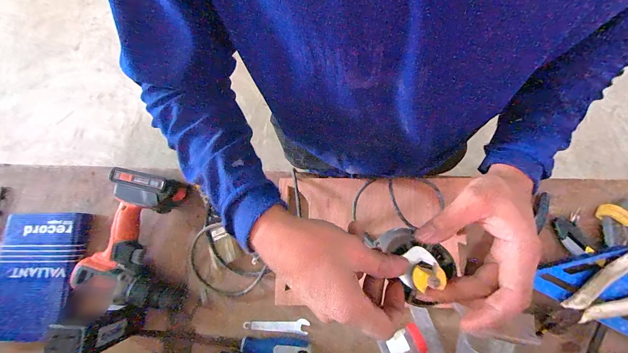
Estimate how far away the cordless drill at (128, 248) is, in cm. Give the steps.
Edge pixels: (118, 167), (118, 307)
True span: about 24.1 cm
Apparent span = 307 - 167 = 140 px
Focal length: about 260 px
Depth = focal length * true span / apparent span = 260 * 24.1 / 140 = 44.8 cm
